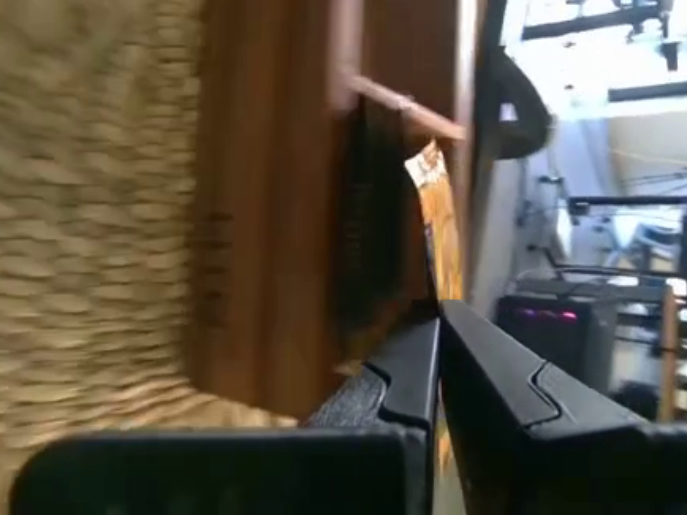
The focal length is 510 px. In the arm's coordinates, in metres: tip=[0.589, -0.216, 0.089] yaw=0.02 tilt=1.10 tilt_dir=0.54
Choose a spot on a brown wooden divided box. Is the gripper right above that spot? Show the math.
Brown wooden divided box: pixel (311, 21)
Spot straight below the gripper: (322, 315)
Offset right in the picture ≈ -0.009 m
Offset up in the picture ≈ 0.070 m
Picture right, in the arm's axes = (cos(yaw), sin(yaw)) = (cos(0.02), sin(0.02)) = (1.000, 0.020)
Picture up, in the arm's axes = (-sin(yaw), cos(yaw)) = (-0.020, 1.000)
Move = offset right × picture right + offset up × picture up = -0.009 × (1.000, 0.020) + 0.070 × (-0.020, 1.000) = (-0.010, 0.070) m
Target = tip + move = (0.589, -0.216) + (-0.010, 0.070) = (0.579, -0.146) m
Length of the move = √((-0.010)² + 0.070²) = 0.071 m
Lined up (within 0.02 m)? 0.071 ≥ 0.02, so no
